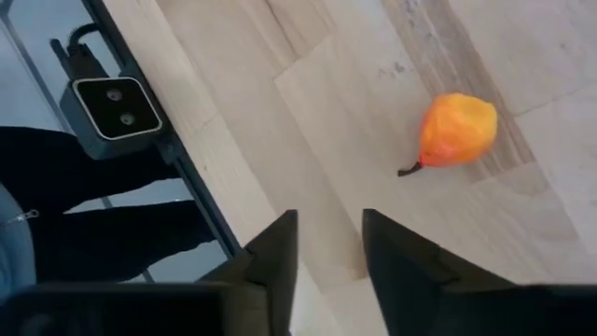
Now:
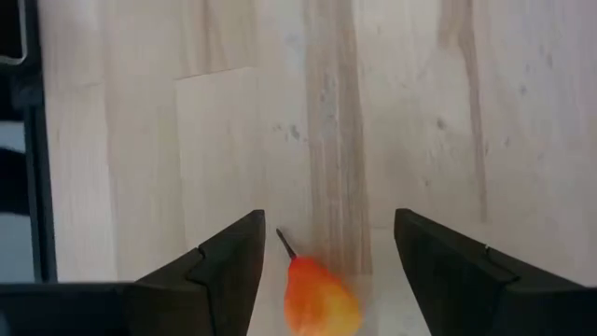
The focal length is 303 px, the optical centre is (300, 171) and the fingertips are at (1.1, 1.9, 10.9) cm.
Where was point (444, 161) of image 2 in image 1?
[578, 12]
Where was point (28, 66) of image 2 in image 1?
[165, 128]
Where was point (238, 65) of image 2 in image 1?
[320, 39]
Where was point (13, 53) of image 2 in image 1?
[151, 125]
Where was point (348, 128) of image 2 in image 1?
[450, 36]
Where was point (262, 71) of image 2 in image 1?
[345, 32]
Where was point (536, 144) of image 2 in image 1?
out of view
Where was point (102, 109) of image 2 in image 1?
[228, 134]
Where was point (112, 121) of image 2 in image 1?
[240, 139]
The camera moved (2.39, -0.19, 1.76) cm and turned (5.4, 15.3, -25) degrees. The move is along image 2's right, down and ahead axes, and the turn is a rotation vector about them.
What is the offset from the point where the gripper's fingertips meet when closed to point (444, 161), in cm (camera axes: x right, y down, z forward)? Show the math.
Match in image 1: (578, 12)
Lens distortion: small
Without the rotation = (578, 12) rotated by (-5.4, -15.3, 25) degrees = (478, 160)
Disparity in x = 478 - 444 = 34 px
Pixels from centre = 478 - 300 = 178 px
Depth = (focal length · move right - pixels from centre · move ahead) / disparity = (303 · 2.39 - 178 · 1.76) / 34 = (724.17 - 313.28) / 34 = 410.89 / 34 = 12.1 cm
Right of the camera = (x - centre x) · depth / focal length = (444 - 300) · 12.1 / 303 = 5.8 cm
Down from the camera = (y - centre y) · depth / focal length = (161 - 171) · 12.1 / 303 = -0.4 cm
From the fingertips = (right, down, depth) - fingertips = (5.8, -0.4, 12.1) - (1.1, 1.9, 10.9) = (4.7, -2.3, 1.2) cm
Is that point where the fingertips would close? no
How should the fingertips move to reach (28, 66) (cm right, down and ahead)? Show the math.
Match in image 1: (165, 128)
Lens distortion: small
Without the rotation = (165, 128) rotated by (-5.4, -15.3, 25) degrees = (90, 72)
Disparity in x = 90 - 28 = 62 px
Pixels from centre = 90 - 300 = -210 px
Depth = (focal length · move right - pixels from centre · move ahead) / disparity = (303 · 2.39 - (-210) · 1.76) / 62 = (724.17 - (-369.6)) / 62 = 1093.77 / 62 = 17.6 cm
Right of the camera ≈ -16.0 cm
Down from the camera ≈ -6.2 cm
From the fingertips = (right, down, depth) - fingertips = (-16.0, -6.2, 17.6) - (1.1, 1.9, 10.9) = (-17.1, -8.1, 6.7) cm
Is that point where the fingertips would close? no
